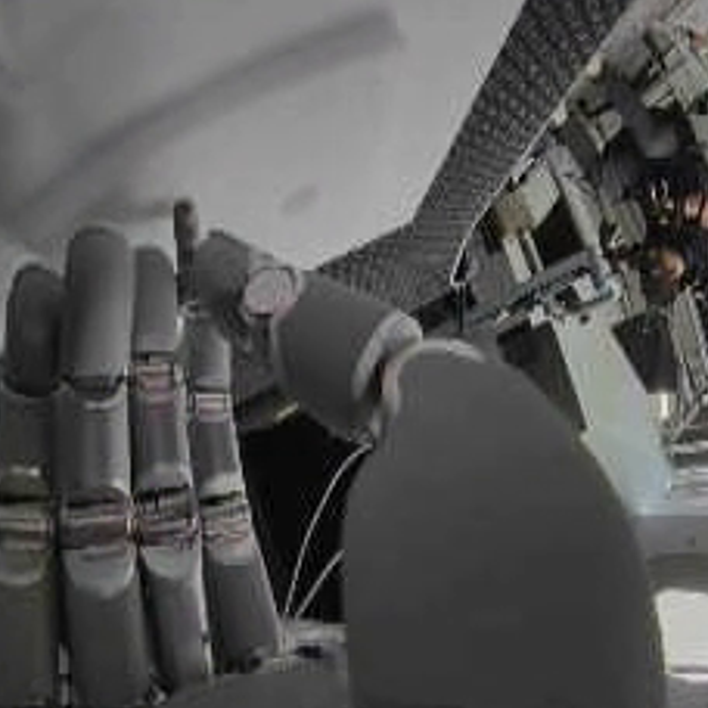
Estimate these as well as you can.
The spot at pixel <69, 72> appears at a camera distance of 6.6 centimeters.
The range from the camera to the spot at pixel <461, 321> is 113.8 centimeters.
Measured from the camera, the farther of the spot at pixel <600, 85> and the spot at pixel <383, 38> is the spot at pixel <600, 85>.
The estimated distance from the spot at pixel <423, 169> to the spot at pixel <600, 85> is 263.6 centimeters.
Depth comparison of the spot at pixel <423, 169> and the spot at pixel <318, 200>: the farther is the spot at pixel <423, 169>.
